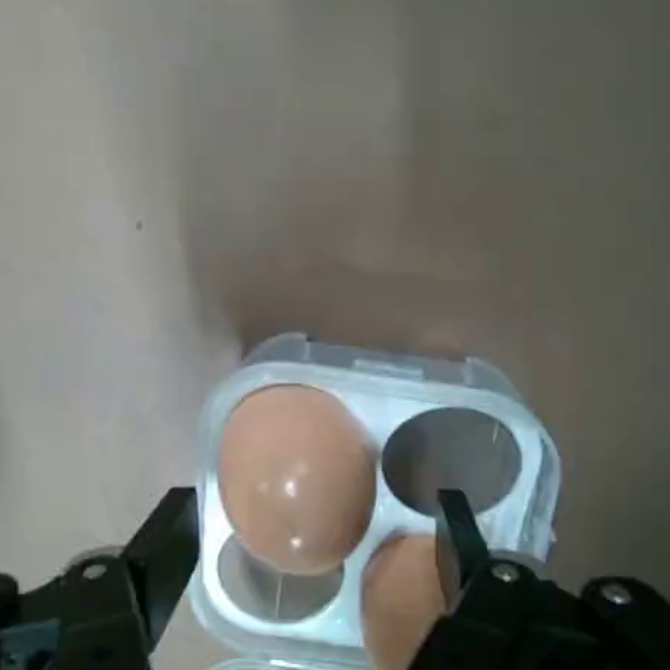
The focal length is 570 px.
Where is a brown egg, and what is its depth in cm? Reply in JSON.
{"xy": [296, 457], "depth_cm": 13.5}
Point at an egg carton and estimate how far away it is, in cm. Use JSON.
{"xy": [296, 622], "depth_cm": 17.6}
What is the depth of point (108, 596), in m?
0.095
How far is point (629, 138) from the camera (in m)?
0.164
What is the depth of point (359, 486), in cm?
14.1
